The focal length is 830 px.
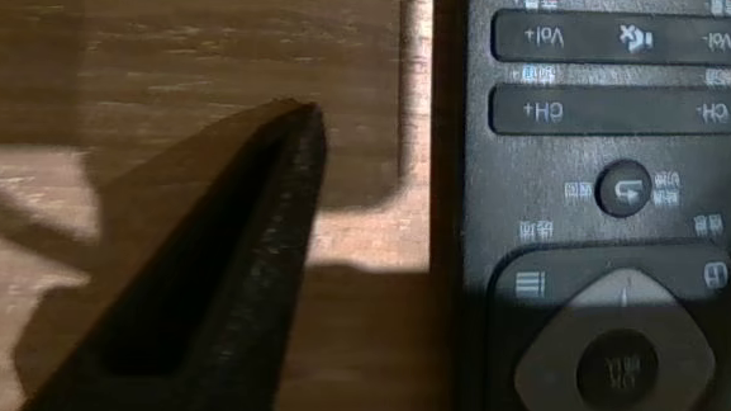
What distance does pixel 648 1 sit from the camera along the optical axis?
11.2 centimetres

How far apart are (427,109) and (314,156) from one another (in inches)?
0.97

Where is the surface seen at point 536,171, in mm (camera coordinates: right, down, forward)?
(25, -5, 117)

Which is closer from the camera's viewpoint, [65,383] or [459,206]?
[65,383]

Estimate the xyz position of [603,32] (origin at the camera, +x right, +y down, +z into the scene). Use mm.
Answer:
(34, -25, 112)

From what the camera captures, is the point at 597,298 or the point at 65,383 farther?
the point at 597,298

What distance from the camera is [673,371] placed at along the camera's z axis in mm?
122

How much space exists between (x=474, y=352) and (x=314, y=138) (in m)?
0.039

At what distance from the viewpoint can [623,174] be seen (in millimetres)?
116

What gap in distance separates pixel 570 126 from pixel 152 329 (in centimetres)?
6.2

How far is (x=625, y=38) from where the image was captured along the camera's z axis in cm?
11.3

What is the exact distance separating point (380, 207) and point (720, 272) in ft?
0.178

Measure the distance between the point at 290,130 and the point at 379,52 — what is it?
26mm

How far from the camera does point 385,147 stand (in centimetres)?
13.4

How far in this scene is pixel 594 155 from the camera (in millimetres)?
116

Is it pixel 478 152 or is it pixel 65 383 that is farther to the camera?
pixel 478 152

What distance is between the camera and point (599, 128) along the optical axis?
0.115m

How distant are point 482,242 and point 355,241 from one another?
25mm

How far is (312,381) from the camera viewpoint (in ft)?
0.460

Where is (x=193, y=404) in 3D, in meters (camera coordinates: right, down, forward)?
(-0.014, 0.017, 0.075)

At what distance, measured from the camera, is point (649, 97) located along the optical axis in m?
0.114
